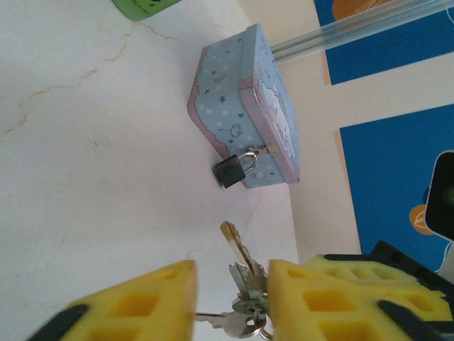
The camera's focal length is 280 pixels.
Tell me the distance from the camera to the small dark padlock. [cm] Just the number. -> 31.9
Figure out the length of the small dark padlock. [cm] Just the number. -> 5.3
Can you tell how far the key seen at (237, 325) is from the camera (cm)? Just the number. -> 10.1
